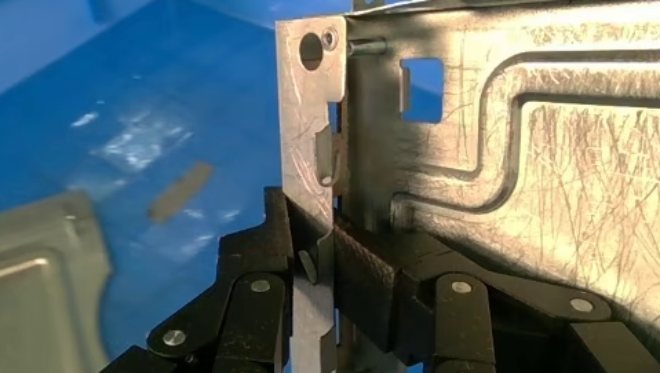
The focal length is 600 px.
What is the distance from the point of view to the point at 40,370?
0.238 meters

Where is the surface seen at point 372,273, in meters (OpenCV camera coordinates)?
(0.009, 0.020, 0.137)

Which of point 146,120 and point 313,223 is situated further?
point 146,120

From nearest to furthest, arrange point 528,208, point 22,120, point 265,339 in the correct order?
point 265,339, point 528,208, point 22,120

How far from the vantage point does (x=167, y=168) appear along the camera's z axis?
0.330 metres

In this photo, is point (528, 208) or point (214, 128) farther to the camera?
point (214, 128)

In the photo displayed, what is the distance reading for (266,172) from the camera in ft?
1.094

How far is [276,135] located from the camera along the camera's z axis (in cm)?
35.4

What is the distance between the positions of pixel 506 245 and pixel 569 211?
0.055 feet

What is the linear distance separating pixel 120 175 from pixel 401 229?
21.6 cm

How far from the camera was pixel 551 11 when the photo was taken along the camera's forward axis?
124 millimetres

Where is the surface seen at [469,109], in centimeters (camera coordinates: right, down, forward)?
(3.0, -1.7, 14.0)

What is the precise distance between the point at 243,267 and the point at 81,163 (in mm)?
238

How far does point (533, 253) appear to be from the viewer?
0.138 m

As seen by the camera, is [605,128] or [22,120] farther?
[22,120]

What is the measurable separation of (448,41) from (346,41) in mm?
23

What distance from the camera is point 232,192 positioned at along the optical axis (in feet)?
1.055

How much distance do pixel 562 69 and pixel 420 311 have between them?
56 mm

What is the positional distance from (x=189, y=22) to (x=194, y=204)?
17.5cm

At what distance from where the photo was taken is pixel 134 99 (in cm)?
36.9

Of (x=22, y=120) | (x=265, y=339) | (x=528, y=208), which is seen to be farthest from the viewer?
(x=22, y=120)

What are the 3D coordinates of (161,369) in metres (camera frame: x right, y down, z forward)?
(-0.027, 0.030, 0.094)

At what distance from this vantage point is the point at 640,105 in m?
0.119
